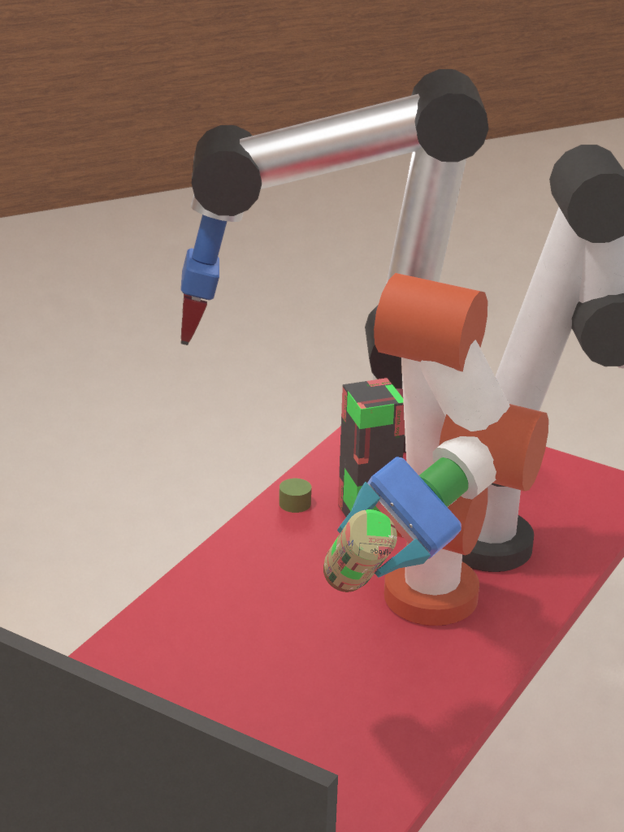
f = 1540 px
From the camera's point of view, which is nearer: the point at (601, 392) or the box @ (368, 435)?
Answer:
the box @ (368, 435)
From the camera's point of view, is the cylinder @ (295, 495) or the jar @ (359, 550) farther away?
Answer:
the cylinder
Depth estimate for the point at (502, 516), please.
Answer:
2.22 m
